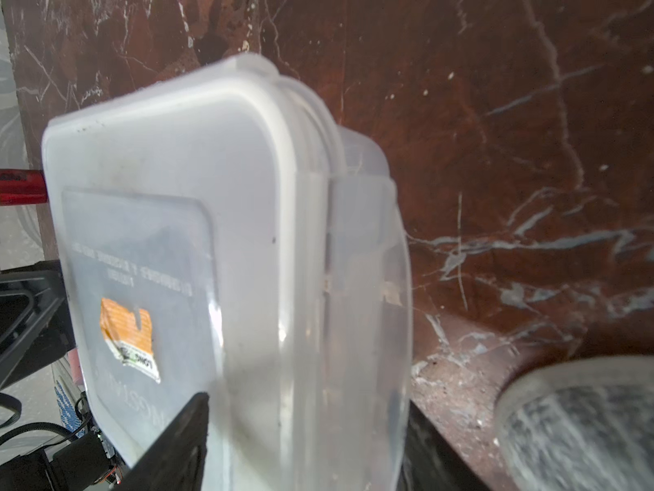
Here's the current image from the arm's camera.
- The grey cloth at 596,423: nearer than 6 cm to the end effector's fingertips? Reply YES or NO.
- NO
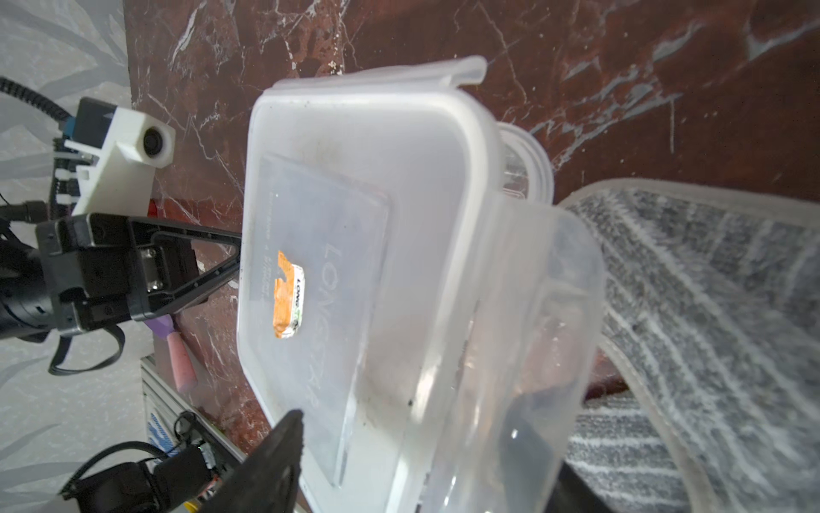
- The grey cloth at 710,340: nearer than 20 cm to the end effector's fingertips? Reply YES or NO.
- YES
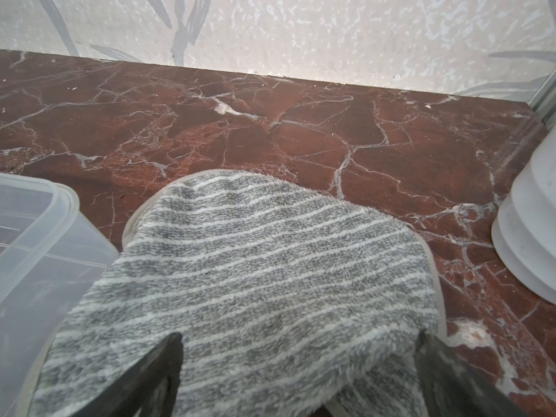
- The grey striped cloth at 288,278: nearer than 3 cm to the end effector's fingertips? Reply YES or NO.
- NO
